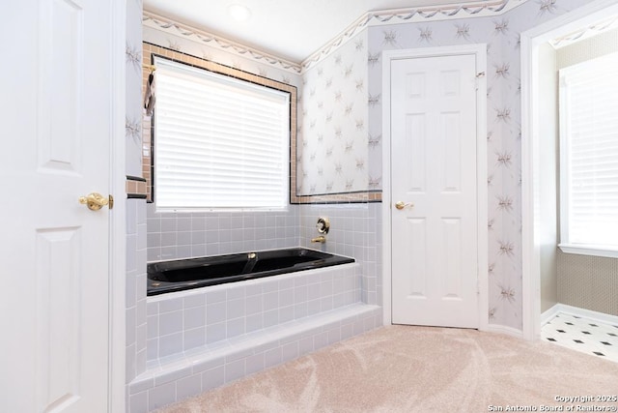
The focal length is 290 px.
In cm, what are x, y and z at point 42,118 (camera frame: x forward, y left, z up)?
(96, 87, 29)

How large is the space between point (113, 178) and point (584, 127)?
10.9 ft

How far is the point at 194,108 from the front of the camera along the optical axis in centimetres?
246

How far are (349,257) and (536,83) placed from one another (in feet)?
5.73

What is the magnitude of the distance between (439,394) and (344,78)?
2.31 metres

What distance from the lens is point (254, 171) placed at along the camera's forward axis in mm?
2803

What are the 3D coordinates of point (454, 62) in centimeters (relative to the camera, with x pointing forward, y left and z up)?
(213, -106, 105)

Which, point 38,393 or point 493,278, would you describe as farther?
point 493,278

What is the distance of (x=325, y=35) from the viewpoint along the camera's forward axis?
254cm

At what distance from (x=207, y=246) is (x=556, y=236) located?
2.99 metres

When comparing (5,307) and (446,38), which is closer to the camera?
(5,307)

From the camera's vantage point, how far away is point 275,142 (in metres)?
2.95

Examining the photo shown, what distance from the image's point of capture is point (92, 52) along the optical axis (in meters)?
1.10

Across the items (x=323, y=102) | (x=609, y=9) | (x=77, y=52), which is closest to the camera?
(x=77, y=52)

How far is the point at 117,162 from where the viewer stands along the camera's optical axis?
46.9 inches

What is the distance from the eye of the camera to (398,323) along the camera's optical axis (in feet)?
7.25

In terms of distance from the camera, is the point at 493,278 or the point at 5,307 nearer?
the point at 5,307

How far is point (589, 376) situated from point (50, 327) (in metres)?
2.42

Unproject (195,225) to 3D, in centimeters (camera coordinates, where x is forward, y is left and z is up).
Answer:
(244, 95, -16)

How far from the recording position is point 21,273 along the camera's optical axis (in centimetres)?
90

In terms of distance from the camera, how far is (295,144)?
305cm

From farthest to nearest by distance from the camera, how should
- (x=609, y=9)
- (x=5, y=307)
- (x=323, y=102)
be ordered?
1. (x=323, y=102)
2. (x=609, y=9)
3. (x=5, y=307)

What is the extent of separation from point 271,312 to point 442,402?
978 millimetres
